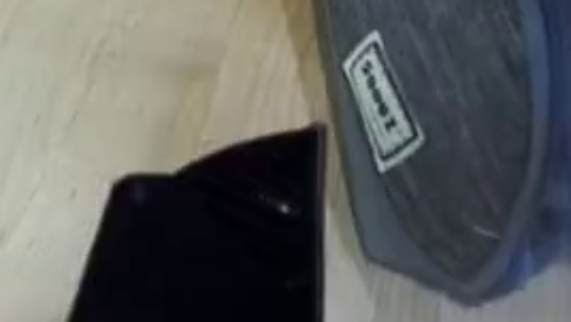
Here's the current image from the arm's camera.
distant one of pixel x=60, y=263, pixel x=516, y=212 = pixel x=60, y=263
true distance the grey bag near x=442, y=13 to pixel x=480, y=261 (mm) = 69
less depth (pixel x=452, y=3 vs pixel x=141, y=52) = pixel x=452, y=3
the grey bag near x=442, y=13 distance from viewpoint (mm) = 212
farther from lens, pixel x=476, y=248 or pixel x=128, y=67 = pixel x=128, y=67
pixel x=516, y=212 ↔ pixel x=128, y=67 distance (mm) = 144
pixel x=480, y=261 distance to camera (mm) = 214
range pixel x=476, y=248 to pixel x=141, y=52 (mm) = 135
